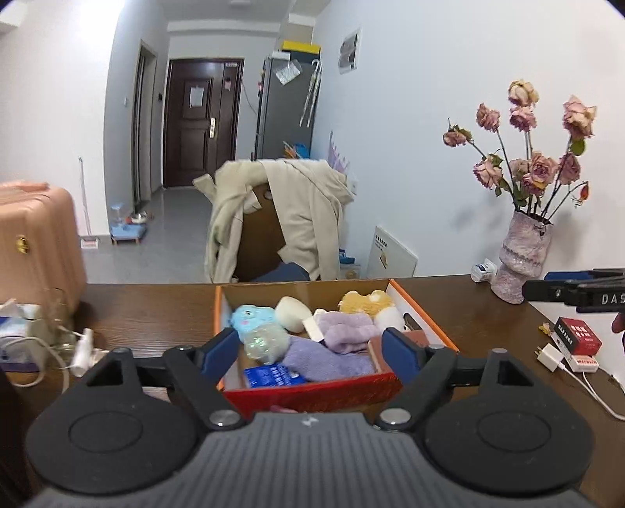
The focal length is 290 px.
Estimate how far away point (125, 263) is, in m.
1.997
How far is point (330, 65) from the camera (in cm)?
219.1
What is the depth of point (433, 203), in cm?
111.1
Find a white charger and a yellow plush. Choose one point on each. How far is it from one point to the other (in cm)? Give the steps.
White charger: pixel (549, 359), depth ≈ 41.2 cm
Yellow plush: pixel (365, 301), depth ≈ 50.4 cm
Gap across the image ≈ 39.8 cm
Depth gap = 50.4 - 41.2 = 9.2 cm
Straight-line distance = sqrt(gap across the image^2 + depth gap^2) = sqrt(39.8^2 + 9.2^2) = 40.8 cm
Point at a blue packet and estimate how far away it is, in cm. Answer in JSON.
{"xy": [273, 376], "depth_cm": 35.5}
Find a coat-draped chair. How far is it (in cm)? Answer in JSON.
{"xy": [281, 219], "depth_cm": 106.9}
